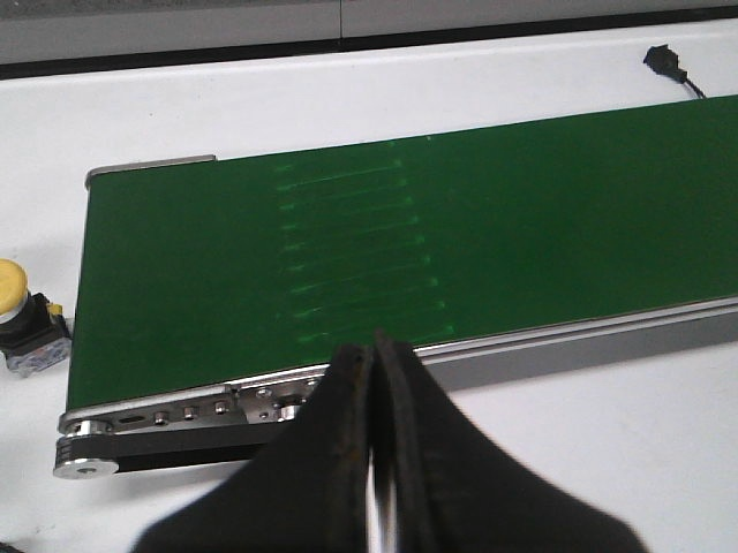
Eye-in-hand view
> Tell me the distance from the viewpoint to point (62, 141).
46.3 cm
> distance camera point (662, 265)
32.6 cm
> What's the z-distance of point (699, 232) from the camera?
34.0 cm
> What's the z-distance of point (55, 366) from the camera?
35.6 cm
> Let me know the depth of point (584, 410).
35.2 cm
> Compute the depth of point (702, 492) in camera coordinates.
32.5 cm
